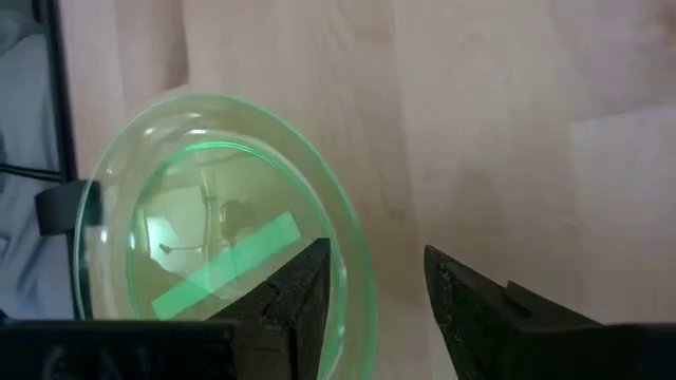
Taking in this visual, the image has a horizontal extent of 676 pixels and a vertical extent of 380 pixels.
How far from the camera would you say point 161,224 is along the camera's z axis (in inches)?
6.65

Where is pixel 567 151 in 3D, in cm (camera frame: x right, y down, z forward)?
(6.5, -1.2, 9.8)

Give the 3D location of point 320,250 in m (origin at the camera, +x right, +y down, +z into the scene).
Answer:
(-0.005, 0.016, 0.096)

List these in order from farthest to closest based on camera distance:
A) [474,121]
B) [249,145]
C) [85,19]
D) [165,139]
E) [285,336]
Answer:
[85,19], [165,139], [249,145], [474,121], [285,336]

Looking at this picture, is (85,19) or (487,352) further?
(85,19)

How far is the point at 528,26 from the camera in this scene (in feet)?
0.329

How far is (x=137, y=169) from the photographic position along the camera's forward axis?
0.174 metres

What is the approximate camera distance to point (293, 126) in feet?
0.443

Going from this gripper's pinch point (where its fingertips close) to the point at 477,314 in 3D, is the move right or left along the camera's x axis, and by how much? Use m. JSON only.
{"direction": "right", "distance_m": 0.018}

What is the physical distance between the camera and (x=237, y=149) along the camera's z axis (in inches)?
5.80

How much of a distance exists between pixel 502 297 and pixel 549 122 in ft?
0.195

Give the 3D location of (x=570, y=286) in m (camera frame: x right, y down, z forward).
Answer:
(0.067, 0.027, 0.098)

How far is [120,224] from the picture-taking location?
0.595 feet

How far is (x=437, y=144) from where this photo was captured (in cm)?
11.2

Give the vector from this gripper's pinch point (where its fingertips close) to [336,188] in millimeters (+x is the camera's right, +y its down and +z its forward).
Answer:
(-12, -20, 19)

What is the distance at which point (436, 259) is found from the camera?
92mm

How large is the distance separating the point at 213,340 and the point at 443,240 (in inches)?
3.55

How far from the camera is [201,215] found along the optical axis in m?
0.157

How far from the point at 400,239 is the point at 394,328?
3.2 centimetres

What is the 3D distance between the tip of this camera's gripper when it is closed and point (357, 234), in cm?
1.7

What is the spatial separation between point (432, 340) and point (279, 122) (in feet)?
0.322

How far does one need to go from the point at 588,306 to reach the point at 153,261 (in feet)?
0.595

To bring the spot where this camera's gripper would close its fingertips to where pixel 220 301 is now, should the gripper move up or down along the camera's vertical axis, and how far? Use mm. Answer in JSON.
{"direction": "down", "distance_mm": 31}

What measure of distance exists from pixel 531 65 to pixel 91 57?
0.215 meters

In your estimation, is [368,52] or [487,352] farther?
[368,52]

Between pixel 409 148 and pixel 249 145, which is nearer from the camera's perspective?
pixel 409 148

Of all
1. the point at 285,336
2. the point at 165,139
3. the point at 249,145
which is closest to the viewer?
the point at 285,336
